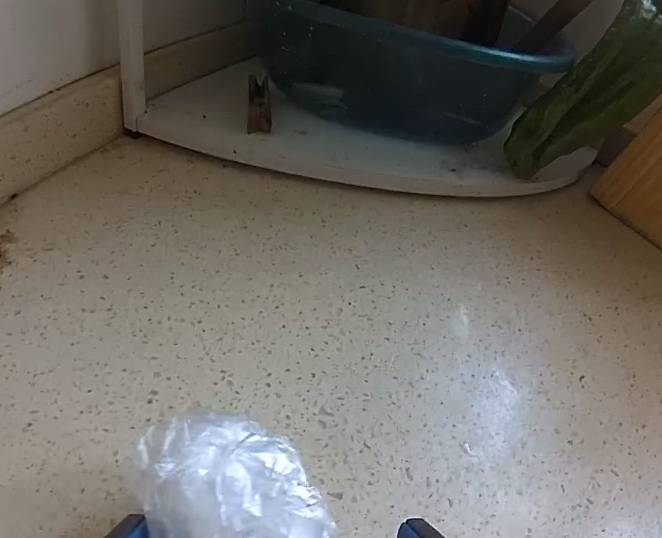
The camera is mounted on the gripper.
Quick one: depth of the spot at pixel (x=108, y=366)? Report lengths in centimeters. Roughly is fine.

20

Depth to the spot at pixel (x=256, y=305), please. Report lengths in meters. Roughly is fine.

0.24

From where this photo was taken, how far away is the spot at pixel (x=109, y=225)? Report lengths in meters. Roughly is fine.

0.26

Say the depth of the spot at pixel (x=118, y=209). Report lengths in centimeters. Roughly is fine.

27

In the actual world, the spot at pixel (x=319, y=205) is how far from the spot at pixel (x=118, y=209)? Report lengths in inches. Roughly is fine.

4

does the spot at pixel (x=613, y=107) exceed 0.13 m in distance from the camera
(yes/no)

yes

